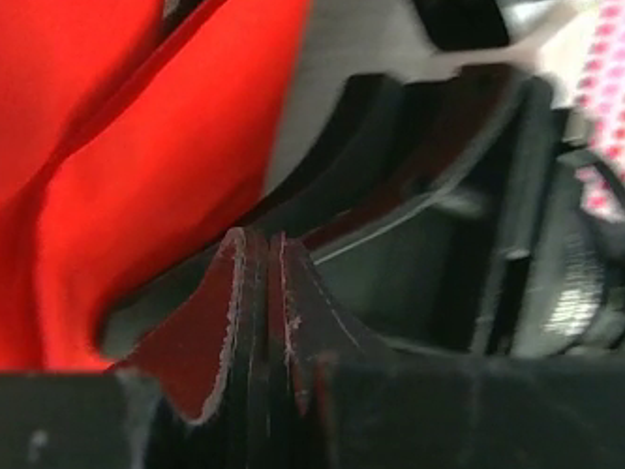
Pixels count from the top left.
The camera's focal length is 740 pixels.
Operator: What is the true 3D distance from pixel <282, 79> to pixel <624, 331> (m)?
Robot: Estimated: 0.134 metres.
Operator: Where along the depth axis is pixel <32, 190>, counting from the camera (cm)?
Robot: I'd estimate 16.0 centimetres.
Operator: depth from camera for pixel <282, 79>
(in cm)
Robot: Roughly 21.1 centimetres from the viewpoint.
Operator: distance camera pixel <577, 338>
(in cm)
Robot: Close to 23.0 centimetres.
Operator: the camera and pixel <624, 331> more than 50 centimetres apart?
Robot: No.
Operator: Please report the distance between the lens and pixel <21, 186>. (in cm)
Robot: It's roughly 15.8 centimetres from the lens.
